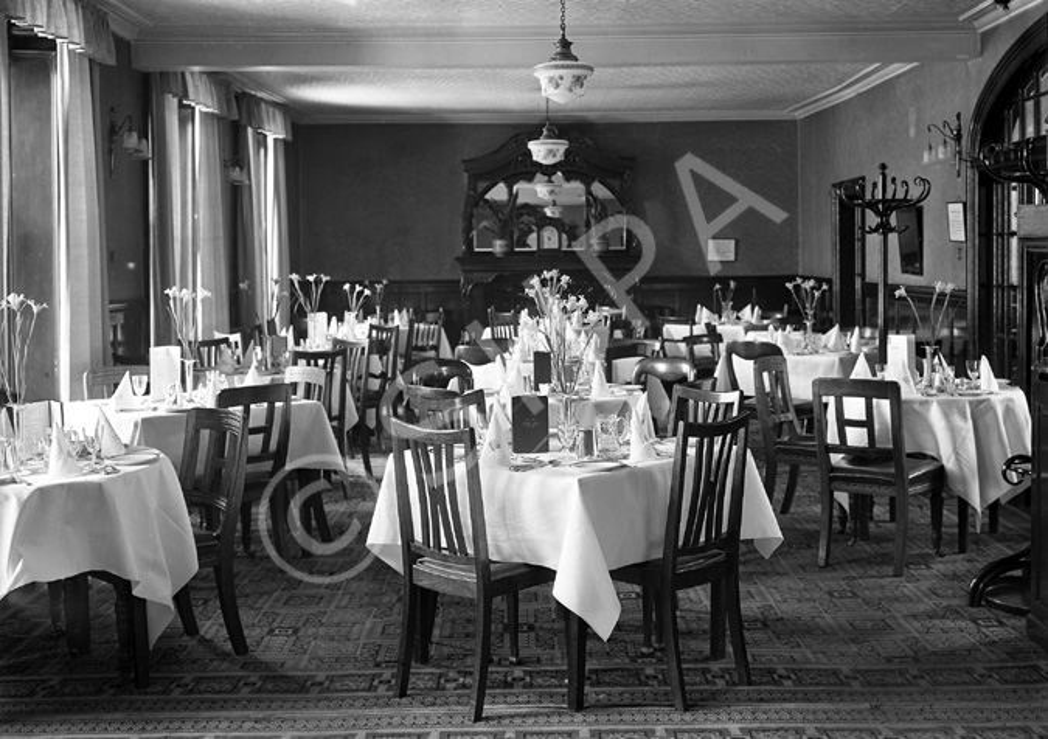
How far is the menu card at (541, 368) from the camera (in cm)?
654.7
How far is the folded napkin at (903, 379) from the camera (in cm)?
699.2
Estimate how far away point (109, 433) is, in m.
4.965
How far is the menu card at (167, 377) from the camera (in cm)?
686.3
